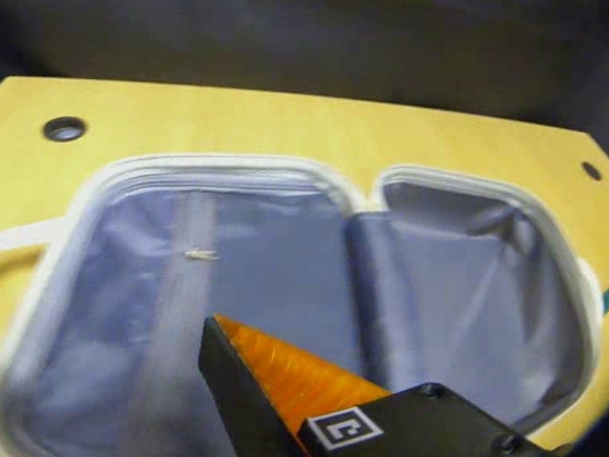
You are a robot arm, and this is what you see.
Of the surface at [1, 233] and the surface at [120, 140], the more distant from the viewpoint is the surface at [120, 140].
Depth-wise, of the surface at [383, 351] and the surface at [390, 201], the nearer is the surface at [383, 351].
The distance from the camera to the surface at [149, 185] is 278 mm.
The picture puts the surface at [283, 266] at a depth of 278 mm.
The scene depth at the surface at [145, 31] is 434 mm.
The distance separating the surface at [383, 351] and the surface at [283, 266] is roughly 94 mm.
